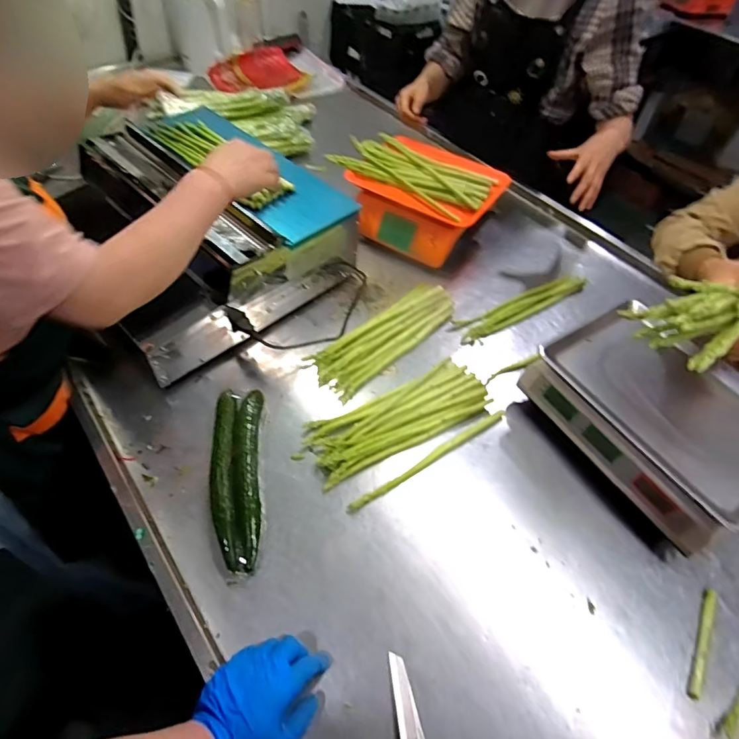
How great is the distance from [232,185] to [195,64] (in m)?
1.180

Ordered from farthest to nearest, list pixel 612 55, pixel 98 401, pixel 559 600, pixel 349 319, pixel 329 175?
pixel 329 175 > pixel 612 55 > pixel 349 319 > pixel 98 401 > pixel 559 600

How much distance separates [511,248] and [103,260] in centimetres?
87.2

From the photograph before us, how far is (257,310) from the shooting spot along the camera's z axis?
817 millimetres

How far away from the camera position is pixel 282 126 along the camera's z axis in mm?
1204

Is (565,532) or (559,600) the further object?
(565,532)

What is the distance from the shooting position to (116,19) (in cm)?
138.0

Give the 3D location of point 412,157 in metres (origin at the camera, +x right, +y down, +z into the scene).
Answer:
(0.095, -0.469, 1.028)

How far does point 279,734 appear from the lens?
1.548 feet

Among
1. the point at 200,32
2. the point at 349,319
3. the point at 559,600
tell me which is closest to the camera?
the point at 559,600

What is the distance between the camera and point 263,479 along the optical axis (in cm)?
70.2

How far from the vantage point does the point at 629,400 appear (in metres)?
0.704

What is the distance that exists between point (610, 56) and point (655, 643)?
44.02 inches

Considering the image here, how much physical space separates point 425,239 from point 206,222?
19.33 inches

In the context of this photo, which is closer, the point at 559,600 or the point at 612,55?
the point at 559,600

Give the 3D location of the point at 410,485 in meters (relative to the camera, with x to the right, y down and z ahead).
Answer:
(0.062, 0.173, 0.695)

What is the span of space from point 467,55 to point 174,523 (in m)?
1.249

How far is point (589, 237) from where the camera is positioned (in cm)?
113.2

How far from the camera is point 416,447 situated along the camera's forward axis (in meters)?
0.734

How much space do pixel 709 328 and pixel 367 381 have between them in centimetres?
48.6

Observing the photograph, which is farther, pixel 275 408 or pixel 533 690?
pixel 275 408

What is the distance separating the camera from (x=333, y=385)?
79.3 cm

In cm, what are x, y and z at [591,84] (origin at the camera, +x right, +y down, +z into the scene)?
(50.4, -64.7, 105.2)
